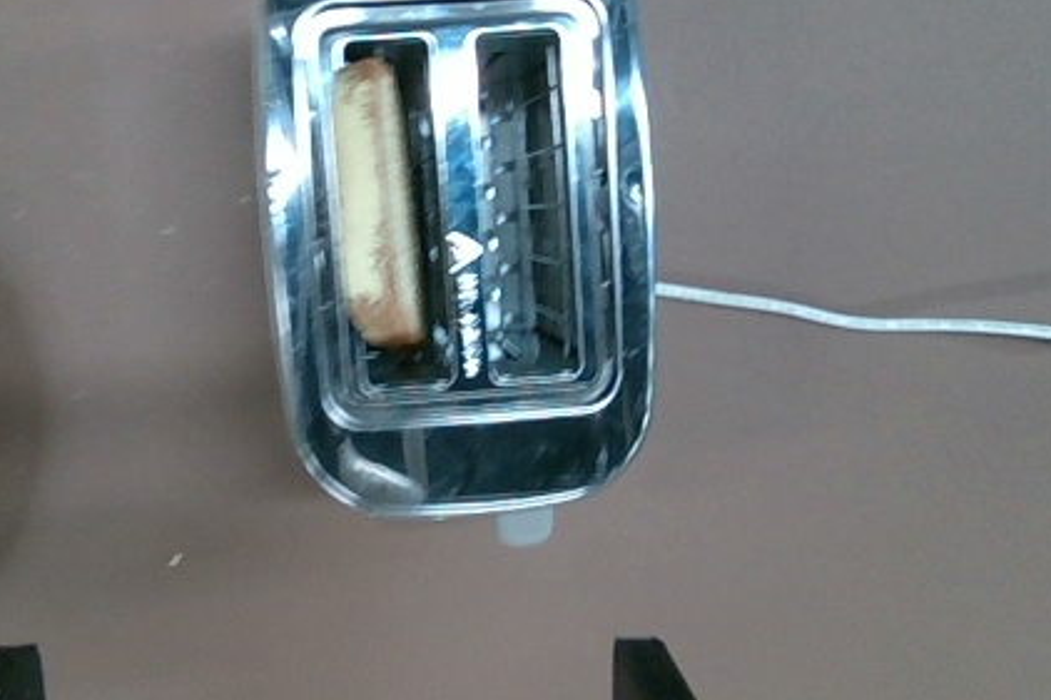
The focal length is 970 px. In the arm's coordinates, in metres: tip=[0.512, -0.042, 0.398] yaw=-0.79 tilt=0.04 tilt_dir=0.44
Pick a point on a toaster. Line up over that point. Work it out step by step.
Toaster: pixel (452, 230)
Spot straight below the gripper: (354, 413)
Error right in the image ≈ 0.039 m
Error up in the image ≈ 0.073 m
Image right, in the arm's axes = (cos(yaw), sin(yaw)) = (cos(-0.79), sin(-0.79)) = (0.704, -0.710)
Image up, in the arm's axes = (-sin(yaw), cos(yaw)) = (0.710, 0.704)
Move = error right · image right + error up · image up = 0.039 · (0.704, -0.710) + 0.073 · (0.710, 0.704) = (0.079, 0.024) m
Goal = tip + move = (0.512, -0.042) + (0.079, 0.024) = (0.591, -0.018) m
Distance to move = √(0.079² + 0.024²) = 0.083 m
Lined up already (within 0.02 m)? 0.083 ≥ 0.02, so no
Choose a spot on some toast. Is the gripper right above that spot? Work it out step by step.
Toast: pixel (382, 205)
Spot straight below the gripper: (354, 413)
Error right in the image ≈ 0.011 m
Error up in the image ≈ 0.082 m
Image right, in the arm's axes = (cos(yaw), sin(yaw)) = (cos(-0.79), sin(-0.79)) = (0.704, -0.710)
Image up, in the arm's axes = (-sin(yaw), cos(yaw)) = (0.710, 0.704)
Move = error right · image right + error up · image up = 0.011 · (0.704, -0.710) + 0.082 · (0.710, 0.704) = (0.066, 0.050) m
Goal = tip + move = (0.512, -0.042) + (0.066, 0.050) = (0.578, 0.008) m
Distance to move = √(0.066² + 0.050²) = 0.083 m
Lined up (within 0.02 m)? 0.083 ≥ 0.02, so no
